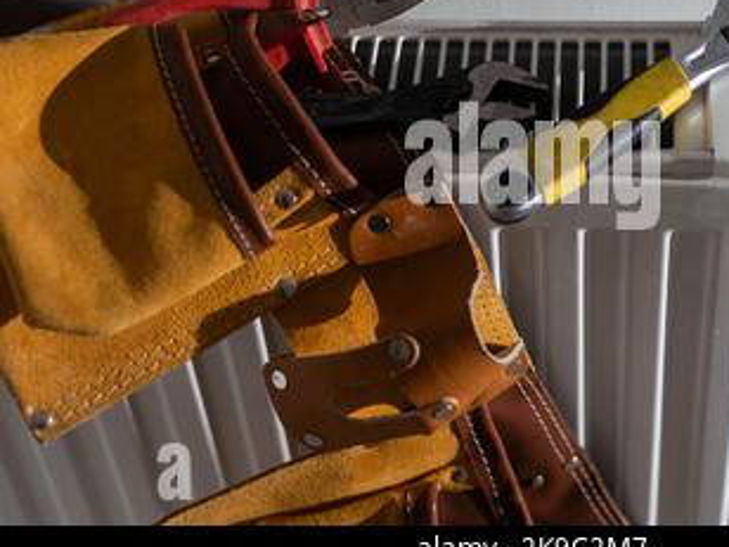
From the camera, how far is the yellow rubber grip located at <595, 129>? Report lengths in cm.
93.1 cm
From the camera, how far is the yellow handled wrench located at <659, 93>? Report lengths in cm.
94.2 cm
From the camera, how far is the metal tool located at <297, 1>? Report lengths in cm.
96.4 cm
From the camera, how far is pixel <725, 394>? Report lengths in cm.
105.3 cm
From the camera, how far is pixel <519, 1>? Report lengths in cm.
105.0 cm
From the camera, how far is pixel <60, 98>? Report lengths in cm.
93.2 cm
